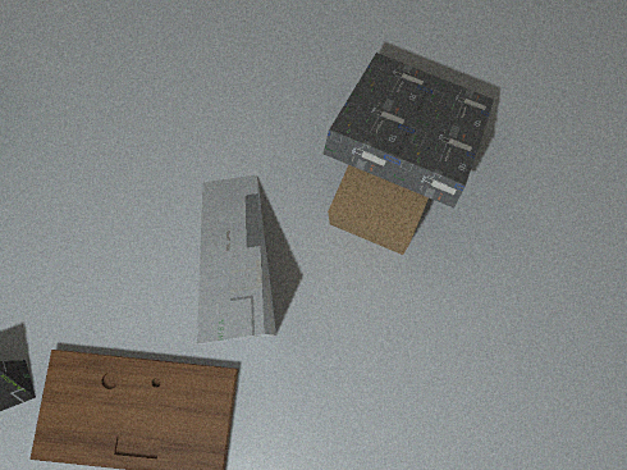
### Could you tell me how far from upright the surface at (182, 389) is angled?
90 deg.

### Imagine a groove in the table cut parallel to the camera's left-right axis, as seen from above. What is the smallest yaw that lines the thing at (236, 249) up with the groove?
82 deg.

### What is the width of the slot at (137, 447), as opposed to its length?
13 millimeters.

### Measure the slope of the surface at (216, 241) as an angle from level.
29 deg.

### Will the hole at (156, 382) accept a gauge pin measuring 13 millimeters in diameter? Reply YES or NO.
NO.

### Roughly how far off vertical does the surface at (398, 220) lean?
90 deg.

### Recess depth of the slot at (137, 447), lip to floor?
3 millimeters.

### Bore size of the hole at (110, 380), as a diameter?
12 millimeters.

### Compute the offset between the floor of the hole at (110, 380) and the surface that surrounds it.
4 millimeters.

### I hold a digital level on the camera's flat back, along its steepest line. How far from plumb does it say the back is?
80 deg.

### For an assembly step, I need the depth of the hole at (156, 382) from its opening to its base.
4 millimeters.

